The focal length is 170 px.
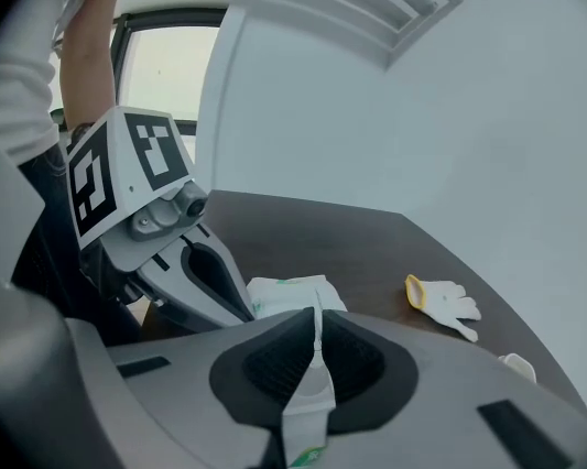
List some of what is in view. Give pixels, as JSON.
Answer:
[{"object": "pack", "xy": [293, 294]}]

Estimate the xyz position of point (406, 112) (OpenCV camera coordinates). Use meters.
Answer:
(0.622, -0.692, 0.673)

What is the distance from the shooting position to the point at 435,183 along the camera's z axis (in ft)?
1.83

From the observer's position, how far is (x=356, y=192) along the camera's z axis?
1.14 m

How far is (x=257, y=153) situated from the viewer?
41.21 inches

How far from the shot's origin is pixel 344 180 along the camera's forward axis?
1188 millimetres

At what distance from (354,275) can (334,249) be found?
85 mm

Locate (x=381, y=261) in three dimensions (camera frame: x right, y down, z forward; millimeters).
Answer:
(206, 66, 358)

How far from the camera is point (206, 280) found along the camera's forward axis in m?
0.15

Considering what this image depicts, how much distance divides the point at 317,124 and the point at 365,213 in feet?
2.45

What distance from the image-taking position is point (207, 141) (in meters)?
0.97

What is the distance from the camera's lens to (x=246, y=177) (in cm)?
112.4

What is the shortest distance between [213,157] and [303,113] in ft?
2.19

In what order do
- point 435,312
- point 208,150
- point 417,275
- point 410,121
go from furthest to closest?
point 208,150
point 410,121
point 417,275
point 435,312

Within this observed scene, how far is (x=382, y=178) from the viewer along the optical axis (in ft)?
2.91

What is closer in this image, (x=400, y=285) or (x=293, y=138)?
(x=400, y=285)

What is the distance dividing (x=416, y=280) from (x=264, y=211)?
0.40 meters

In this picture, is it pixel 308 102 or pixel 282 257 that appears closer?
pixel 282 257
